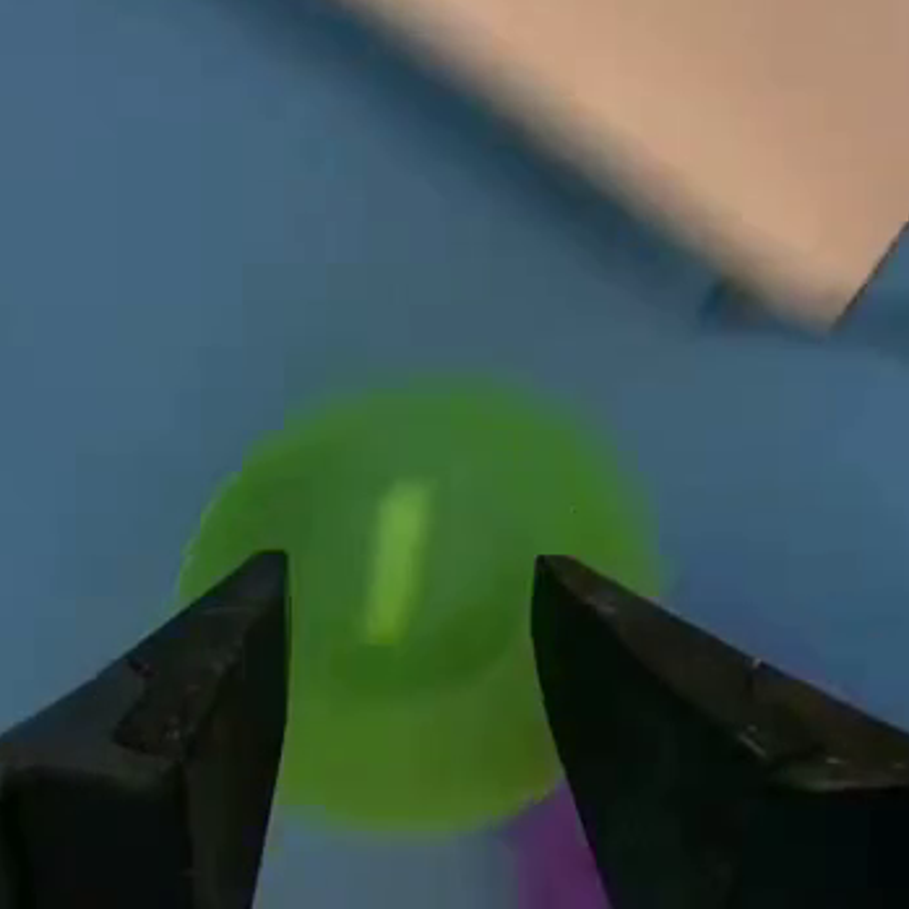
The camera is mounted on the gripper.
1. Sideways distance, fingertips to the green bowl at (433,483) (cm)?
1.7 cm right
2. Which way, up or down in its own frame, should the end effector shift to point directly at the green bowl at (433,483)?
down
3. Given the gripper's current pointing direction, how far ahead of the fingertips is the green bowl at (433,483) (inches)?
4.6 in
